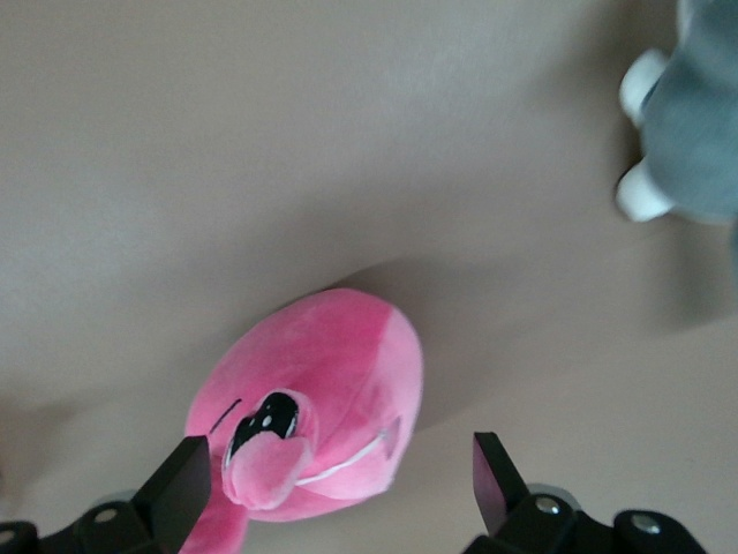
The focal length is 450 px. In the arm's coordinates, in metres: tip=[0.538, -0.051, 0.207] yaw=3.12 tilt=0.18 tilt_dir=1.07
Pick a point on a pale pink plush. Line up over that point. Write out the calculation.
Pale pink plush: at (339, 351)
Where the gripper would land: (372, 304)
Gap right in the image ≈ -0.017 m
Gap up in the image ≈ -0.013 m
Image right, in the arm's axes = (cos(yaw), sin(yaw)) = (cos(3.12), sin(3.12)) = (-1.000, 0.022)
Image up, in the arm's axes = (-sin(yaw), cos(yaw)) = (-0.022, -1.000)
Move = gap right · image right + gap up · image up = -0.017 · (-1.000, 0.022) + (-0.013) · (-0.022, -1.000) = (0.017, 0.013) m
Target = tip + move = (0.538, -0.051) + (0.017, 0.013) = (0.555, -0.038) m
Distance to move = √(0.017² + 0.013²) = 0.021 m
Lined up before moving (within 0.02 m)? 0.021 ≥ 0.02, so no
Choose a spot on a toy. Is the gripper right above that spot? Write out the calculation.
Toy: at (680, 98)
Where the gripper would land: (372, 304)
Gap right in the image ≈ 0.182 m
Gap up in the image ≈ 0.130 m
Image right, in the arm's axes = (cos(yaw), sin(yaw)) = (cos(3.12), sin(3.12)) = (-1.000, 0.022)
Image up, in the arm's axes = (-sin(yaw), cos(yaw)) = (-0.022, -1.000)
Move = gap right · image right + gap up · image up = 0.182 · (-1.000, 0.022) + 0.130 · (-0.022, -1.000) = (-0.185, -0.126) m
Target = tip + move = (0.538, -0.051) + (-0.185, -0.126) = (0.353, -0.177) m
Distance to move = √((-0.185)² + (-0.126)²) = 0.224 m
Lined up (within 0.02 m)? 0.224 ≥ 0.02, so no
